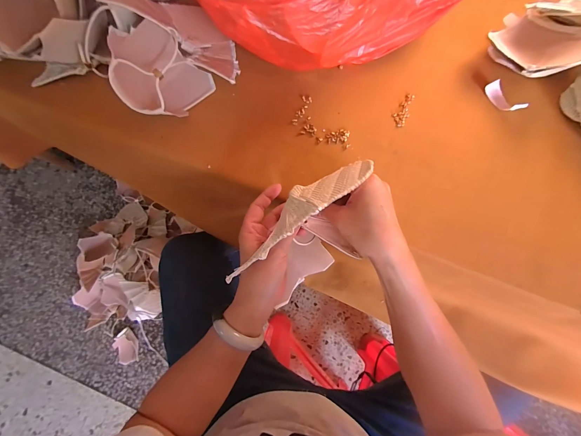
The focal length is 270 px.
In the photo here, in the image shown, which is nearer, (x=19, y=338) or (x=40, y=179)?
(x=19, y=338)

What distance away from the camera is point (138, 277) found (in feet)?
3.129

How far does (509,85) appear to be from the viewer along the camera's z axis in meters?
0.390

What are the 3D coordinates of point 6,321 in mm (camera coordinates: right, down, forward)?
(-1018, 371, 958)

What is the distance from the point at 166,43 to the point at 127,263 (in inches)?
31.94

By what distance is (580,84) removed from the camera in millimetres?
371

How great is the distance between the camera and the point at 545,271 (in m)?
0.329

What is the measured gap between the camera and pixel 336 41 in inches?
12.66

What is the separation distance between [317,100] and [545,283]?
37.5cm

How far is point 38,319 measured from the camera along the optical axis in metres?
0.957

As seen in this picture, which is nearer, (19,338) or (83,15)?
(83,15)

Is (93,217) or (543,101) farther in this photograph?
(93,217)

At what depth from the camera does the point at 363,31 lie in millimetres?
336

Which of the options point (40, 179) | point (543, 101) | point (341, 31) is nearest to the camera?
point (341, 31)

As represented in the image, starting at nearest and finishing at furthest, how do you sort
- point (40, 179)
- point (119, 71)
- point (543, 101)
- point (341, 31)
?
point (341, 31), point (119, 71), point (543, 101), point (40, 179)

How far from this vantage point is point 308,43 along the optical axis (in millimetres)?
316

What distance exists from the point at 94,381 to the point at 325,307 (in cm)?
85.4

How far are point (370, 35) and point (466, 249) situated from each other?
0.301m

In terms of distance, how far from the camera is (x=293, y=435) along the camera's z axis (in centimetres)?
32.1

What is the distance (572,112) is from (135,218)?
1.220 meters

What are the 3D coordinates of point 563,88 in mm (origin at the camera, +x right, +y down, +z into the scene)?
(398, -189, 391)

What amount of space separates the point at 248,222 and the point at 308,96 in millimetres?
215

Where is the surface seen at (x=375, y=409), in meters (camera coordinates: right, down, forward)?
(0.138, 0.309, 0.433)
